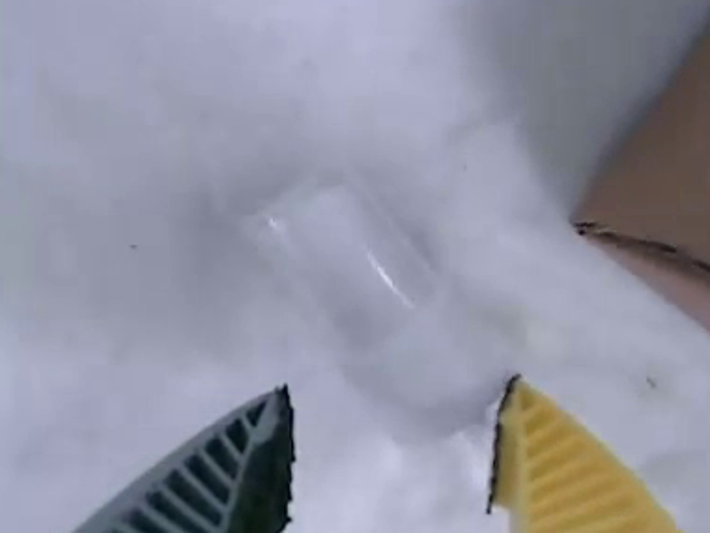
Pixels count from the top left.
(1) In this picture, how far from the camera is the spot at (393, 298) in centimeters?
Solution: 14.6 cm.
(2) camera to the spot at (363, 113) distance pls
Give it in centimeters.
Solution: 14.0 cm.
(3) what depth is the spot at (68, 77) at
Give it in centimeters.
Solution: 13.0 cm.
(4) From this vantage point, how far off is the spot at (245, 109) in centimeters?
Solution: 13.6 cm.
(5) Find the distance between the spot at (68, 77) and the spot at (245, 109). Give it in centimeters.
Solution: 2.7 cm.
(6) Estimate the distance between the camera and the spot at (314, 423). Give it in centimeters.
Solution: 14.7 cm.
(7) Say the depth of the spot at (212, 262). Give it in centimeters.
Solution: 13.9 cm.
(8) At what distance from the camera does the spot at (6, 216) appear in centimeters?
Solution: 13.2 cm.
